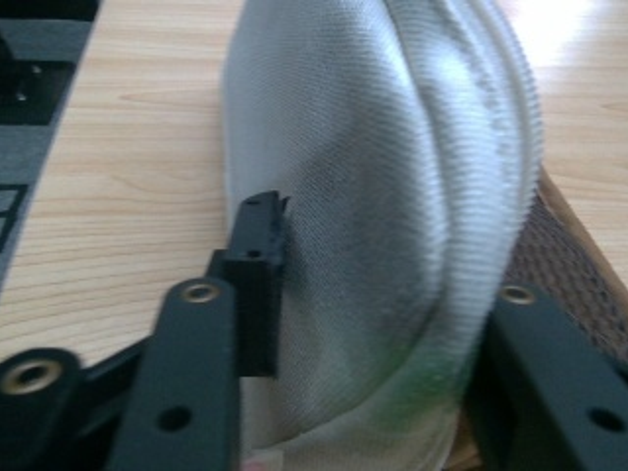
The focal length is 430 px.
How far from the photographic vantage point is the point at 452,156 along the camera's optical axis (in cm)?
7.0

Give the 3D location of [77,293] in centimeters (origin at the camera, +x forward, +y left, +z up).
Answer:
(15.7, 8.8, -2.2)

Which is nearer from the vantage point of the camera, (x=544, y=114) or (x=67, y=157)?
(x=67, y=157)

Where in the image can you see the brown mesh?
[566, 258]

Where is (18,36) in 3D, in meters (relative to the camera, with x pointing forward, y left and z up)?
(1.371, 0.971, 0.655)

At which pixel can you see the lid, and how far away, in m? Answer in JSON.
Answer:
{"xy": [381, 148], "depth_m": 0.077}

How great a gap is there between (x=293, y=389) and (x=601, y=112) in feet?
0.907

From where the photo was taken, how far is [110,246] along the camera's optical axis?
171mm

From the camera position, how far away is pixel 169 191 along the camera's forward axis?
0.192 metres

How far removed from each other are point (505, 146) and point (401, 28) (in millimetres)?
29

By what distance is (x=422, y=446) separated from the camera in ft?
0.270

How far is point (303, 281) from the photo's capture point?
98 millimetres

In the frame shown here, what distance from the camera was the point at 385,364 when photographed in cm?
7.6

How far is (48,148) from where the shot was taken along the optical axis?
108.6cm

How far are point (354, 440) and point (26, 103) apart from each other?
1.435m

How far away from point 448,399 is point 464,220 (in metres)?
0.032

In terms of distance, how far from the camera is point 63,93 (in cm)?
122.7

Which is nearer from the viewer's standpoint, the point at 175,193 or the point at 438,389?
the point at 438,389

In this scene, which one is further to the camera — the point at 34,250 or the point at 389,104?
the point at 34,250
